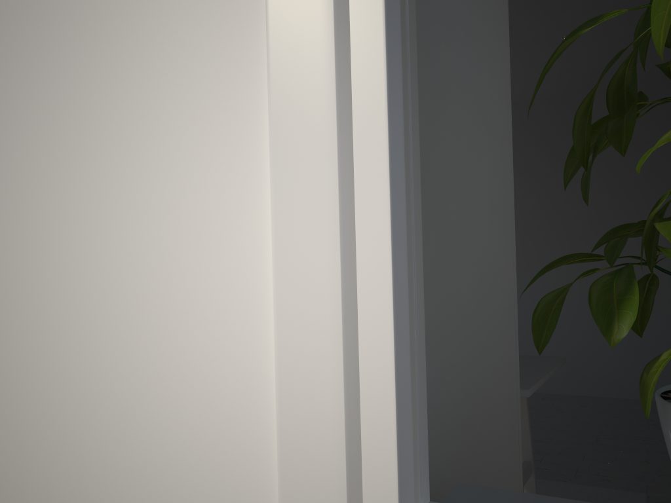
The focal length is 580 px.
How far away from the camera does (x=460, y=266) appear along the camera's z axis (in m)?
0.68

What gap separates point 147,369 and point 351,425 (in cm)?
14

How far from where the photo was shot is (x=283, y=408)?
298 millimetres

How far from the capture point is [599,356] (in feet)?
15.8

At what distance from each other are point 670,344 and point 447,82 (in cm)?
472

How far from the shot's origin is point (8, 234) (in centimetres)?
43

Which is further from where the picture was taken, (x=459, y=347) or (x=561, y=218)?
(x=561, y=218)

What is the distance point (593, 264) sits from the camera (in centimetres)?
485

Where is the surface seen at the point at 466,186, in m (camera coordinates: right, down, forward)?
(0.16, -0.11, 0.71)

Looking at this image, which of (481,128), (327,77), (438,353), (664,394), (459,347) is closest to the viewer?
(327,77)

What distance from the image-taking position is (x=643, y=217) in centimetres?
466

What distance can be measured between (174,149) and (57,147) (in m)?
0.11

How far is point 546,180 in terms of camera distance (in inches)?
198

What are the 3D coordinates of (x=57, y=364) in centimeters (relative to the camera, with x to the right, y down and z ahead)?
(-19, 6, 40)

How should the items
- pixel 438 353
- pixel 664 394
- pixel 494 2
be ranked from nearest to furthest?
pixel 664 394 → pixel 438 353 → pixel 494 2

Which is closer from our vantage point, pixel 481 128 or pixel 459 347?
pixel 459 347

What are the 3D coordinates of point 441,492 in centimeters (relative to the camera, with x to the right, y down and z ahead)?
(11, 23, 60)

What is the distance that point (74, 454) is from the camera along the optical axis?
0.39m

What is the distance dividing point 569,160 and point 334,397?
315mm

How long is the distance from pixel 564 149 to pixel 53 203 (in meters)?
5.14

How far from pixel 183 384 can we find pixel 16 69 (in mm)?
267

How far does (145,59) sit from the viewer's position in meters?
0.36

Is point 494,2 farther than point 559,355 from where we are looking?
No
